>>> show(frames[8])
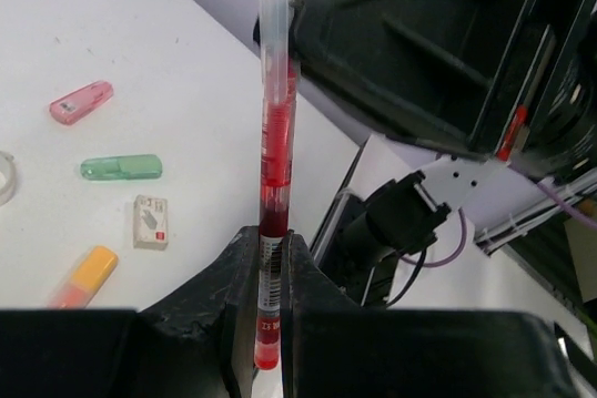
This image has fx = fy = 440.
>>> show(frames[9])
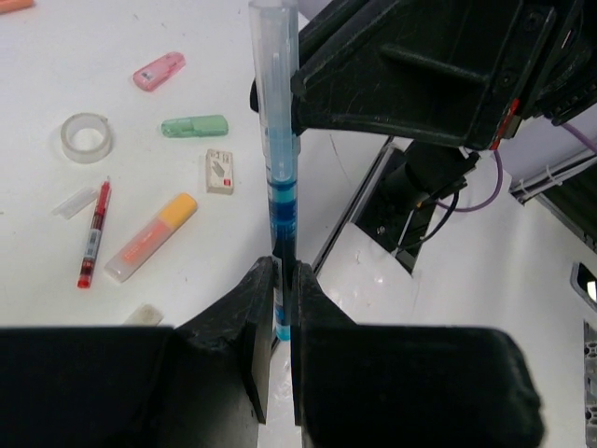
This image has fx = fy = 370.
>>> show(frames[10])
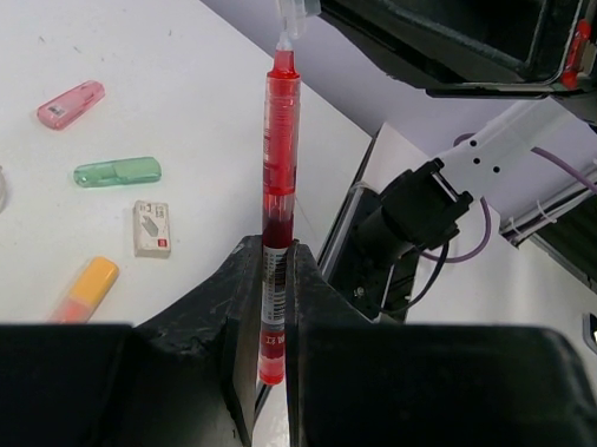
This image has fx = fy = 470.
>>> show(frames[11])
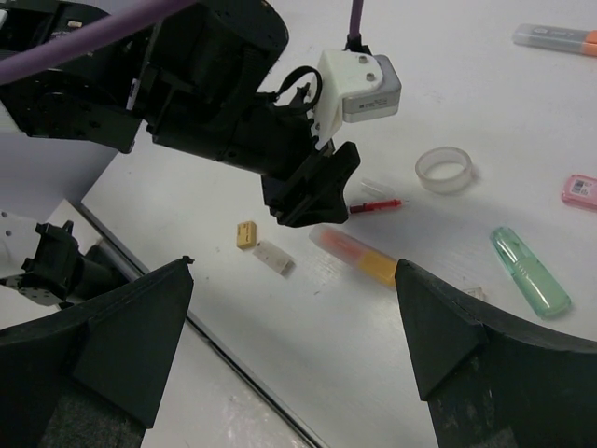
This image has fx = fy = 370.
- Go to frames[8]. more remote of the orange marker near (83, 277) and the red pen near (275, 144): The orange marker.
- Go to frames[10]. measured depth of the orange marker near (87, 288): 0.371 m.
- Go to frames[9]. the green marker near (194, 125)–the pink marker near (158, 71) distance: 0.088 m.
